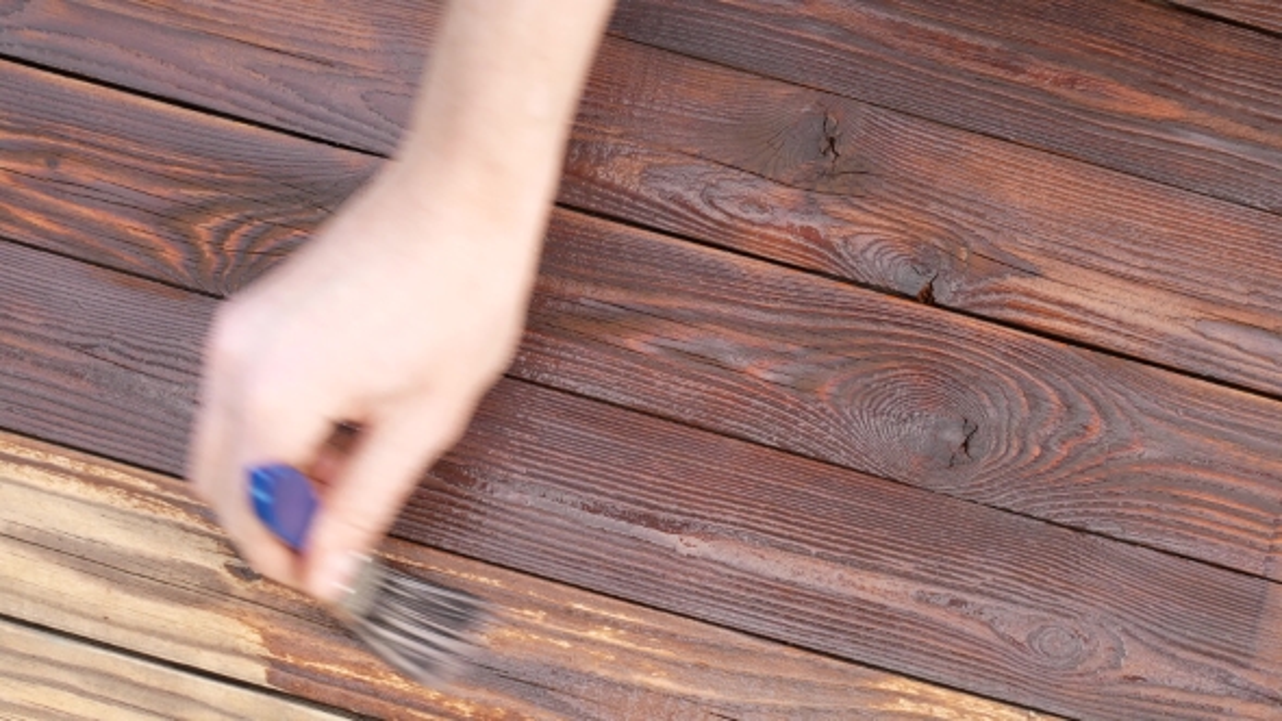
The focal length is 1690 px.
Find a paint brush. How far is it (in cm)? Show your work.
Position in the image: (381, 591)
Endpoints: (250, 476), (466, 665)
Size in the image = sqrt((466 - 250)**2 + (665 - 476)**2) = 287 px
Real size ~ 10.5 cm
Depth = focal length * real size / size in the image = 1690 * 10.5 / 287 = 61.8 cm
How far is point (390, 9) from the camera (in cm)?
70.6
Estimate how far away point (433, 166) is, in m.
0.491
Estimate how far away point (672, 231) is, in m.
0.705
